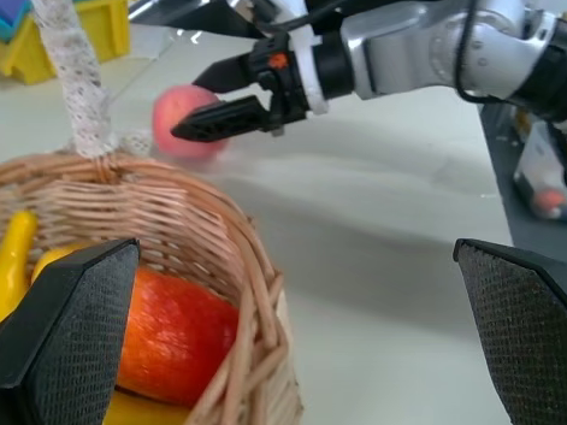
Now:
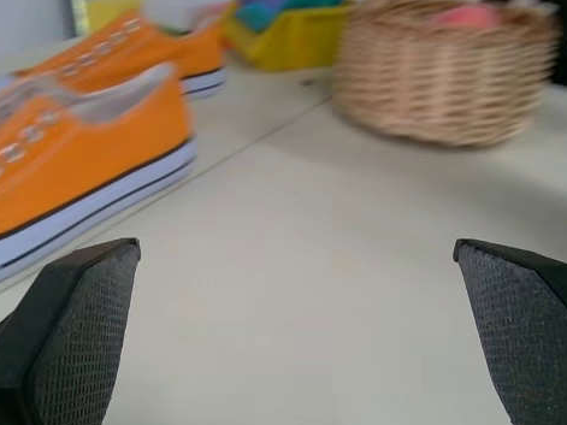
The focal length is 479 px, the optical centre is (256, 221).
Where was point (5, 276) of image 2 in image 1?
out of view
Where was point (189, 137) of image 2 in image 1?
out of view
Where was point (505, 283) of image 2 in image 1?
on the gripper
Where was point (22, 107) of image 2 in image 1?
out of view
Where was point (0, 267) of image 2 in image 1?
out of view
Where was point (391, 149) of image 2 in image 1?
hidden
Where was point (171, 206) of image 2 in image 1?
out of view
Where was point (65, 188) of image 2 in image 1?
out of view
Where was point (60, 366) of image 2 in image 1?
on the gripper
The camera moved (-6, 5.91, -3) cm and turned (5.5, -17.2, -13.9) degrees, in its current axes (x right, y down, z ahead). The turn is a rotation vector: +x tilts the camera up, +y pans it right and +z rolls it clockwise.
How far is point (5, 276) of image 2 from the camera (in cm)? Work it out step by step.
In image 1: out of view, so can't triangulate
Depth: about 27.6 cm
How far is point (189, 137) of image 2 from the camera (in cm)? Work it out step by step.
In image 1: out of view, so can't triangulate
Depth: about 38.1 cm
